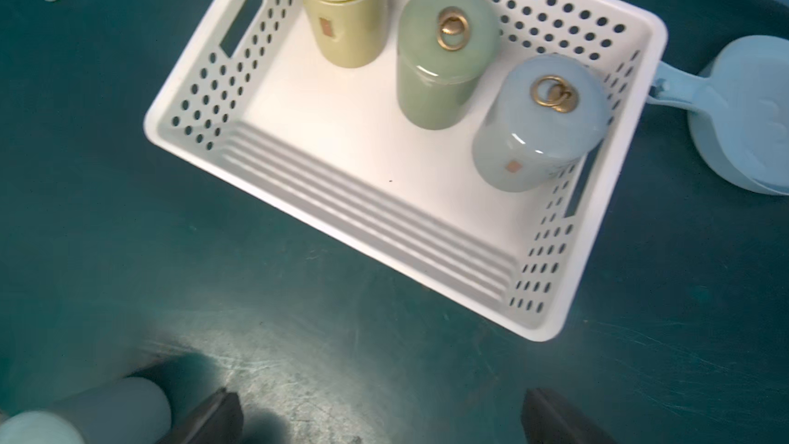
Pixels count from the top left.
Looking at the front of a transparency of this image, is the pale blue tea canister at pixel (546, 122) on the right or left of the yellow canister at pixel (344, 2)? right
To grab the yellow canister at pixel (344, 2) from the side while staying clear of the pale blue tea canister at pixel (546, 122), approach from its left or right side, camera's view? left
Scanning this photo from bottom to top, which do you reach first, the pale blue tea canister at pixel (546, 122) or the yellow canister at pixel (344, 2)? the pale blue tea canister
